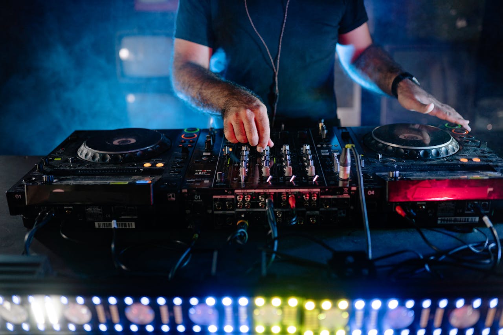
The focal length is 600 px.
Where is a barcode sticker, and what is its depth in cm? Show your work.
Position in the image: (118, 225)
Opposite edges: (94, 224), (136, 226)
Span in pixels = √((136 - 94)² + (226 - 224)²) = 42 px
True span ≈ 7.8 cm
Depth = focal length × true span / span in pixels = 600 × 7.8 / 42 = 111.4 cm
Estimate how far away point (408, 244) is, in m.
1.09
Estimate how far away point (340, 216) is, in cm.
112.4
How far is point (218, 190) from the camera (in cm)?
110.0
